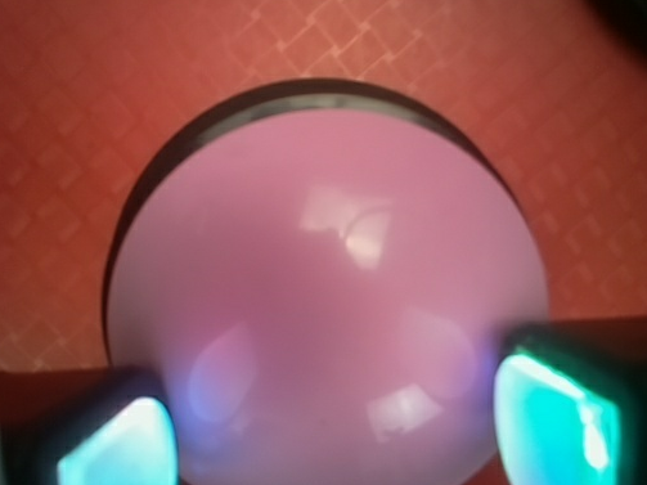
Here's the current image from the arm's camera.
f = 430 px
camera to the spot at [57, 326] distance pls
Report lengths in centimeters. around 9.1 cm
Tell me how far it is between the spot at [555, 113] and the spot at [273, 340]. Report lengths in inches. around 3.1 in
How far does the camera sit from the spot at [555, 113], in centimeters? around 9.2 cm
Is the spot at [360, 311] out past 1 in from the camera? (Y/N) Y
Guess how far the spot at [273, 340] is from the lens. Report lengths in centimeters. around 6.2 cm
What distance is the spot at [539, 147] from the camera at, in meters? around 0.092 m
